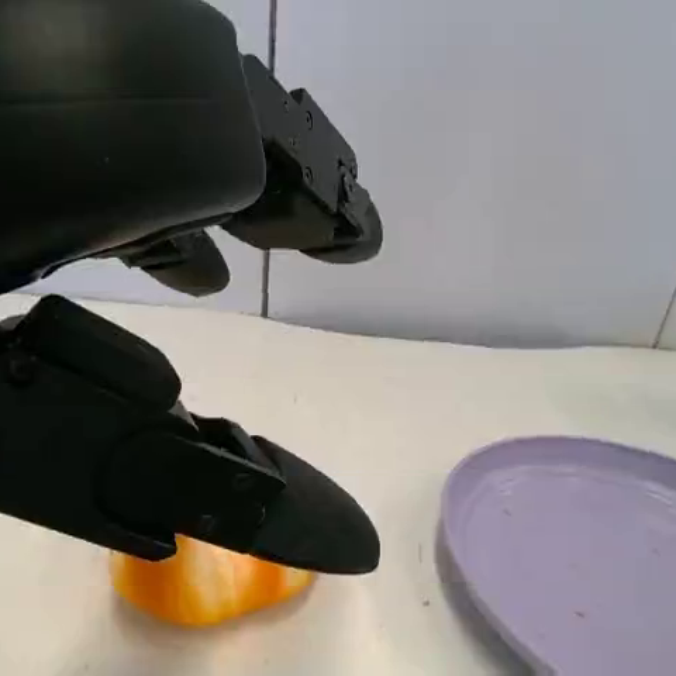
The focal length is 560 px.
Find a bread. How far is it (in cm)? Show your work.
Position in the image: (203, 589)
Edge pixels: (111, 562), (271, 606)
Span in the image = √((271 - 111)² + (606 - 562)²) = 166 px
Actual span ≈ 7.8 cm
Depth = focal length × actual span / span in the image = 560 × 7.8 / 166 = 26.3 cm
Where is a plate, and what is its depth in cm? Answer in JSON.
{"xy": [590, 565], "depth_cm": 29.4}
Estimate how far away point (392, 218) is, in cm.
54.2
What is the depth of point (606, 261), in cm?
53.0
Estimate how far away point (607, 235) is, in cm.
51.8
